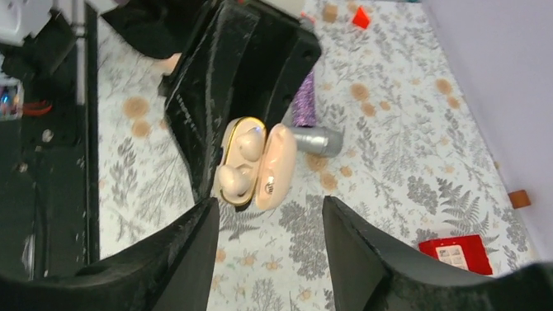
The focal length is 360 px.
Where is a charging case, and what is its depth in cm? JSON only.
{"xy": [267, 171], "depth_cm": 21.2}
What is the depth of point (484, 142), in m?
0.71
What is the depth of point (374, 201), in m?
0.59
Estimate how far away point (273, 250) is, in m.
0.52
